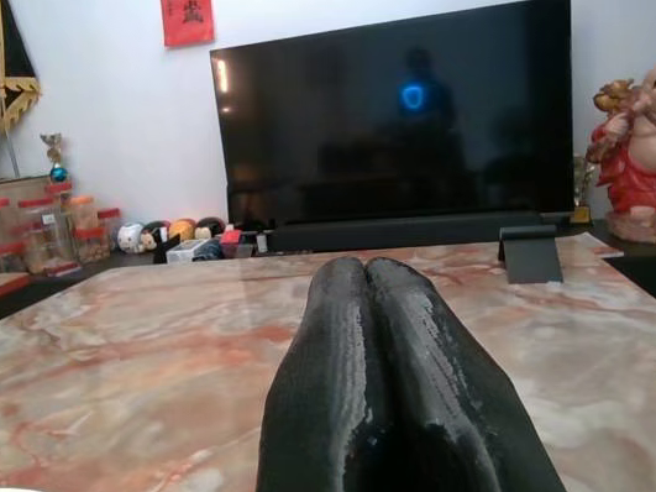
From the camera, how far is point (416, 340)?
7.0cm
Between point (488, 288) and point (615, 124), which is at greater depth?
point (615, 124)
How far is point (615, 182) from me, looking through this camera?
135.1cm
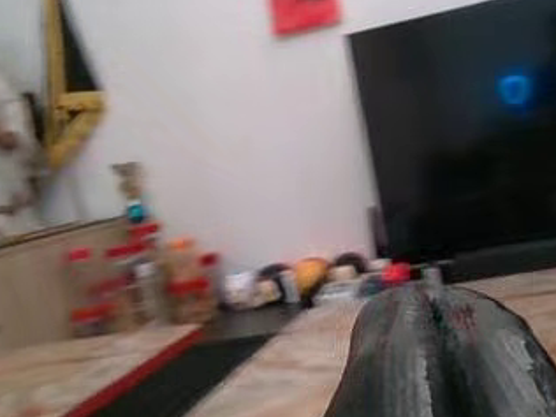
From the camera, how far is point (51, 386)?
98.4cm
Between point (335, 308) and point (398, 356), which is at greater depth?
point (335, 308)
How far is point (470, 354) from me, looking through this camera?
7.4cm
